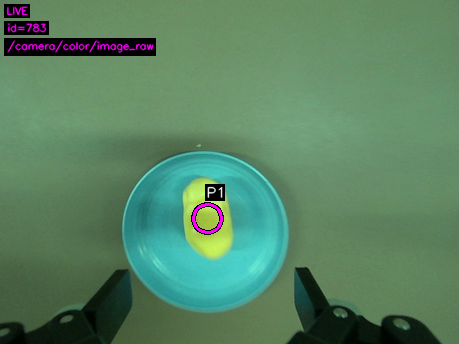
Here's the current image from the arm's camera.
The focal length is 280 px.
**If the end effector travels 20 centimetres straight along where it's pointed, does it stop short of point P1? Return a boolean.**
false

